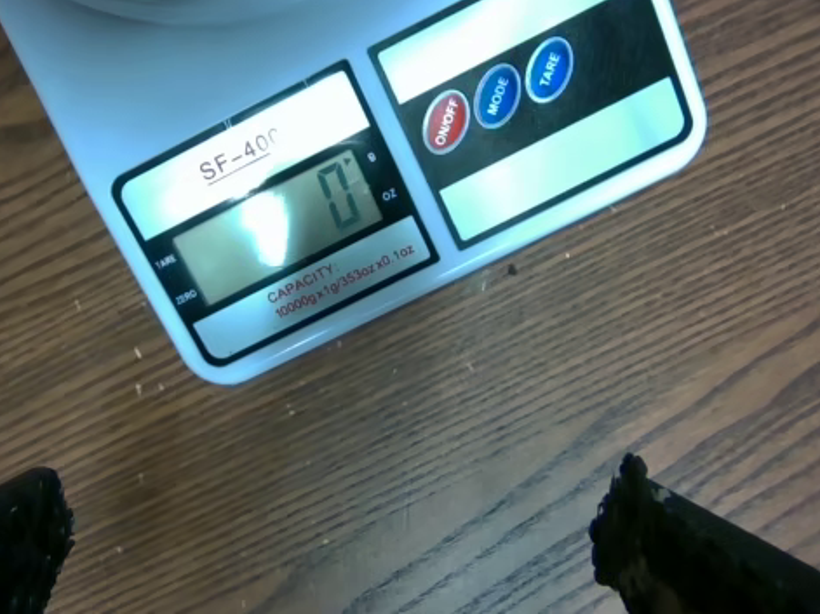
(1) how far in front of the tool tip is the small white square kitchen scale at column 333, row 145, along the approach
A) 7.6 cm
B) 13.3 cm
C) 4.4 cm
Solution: A
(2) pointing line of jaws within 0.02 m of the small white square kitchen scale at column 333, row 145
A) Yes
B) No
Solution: B
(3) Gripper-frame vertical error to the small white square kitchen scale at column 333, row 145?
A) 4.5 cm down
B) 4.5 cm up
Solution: B
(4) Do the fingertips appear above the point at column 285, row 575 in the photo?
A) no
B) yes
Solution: B
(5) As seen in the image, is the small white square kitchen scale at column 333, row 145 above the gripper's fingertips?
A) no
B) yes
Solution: B
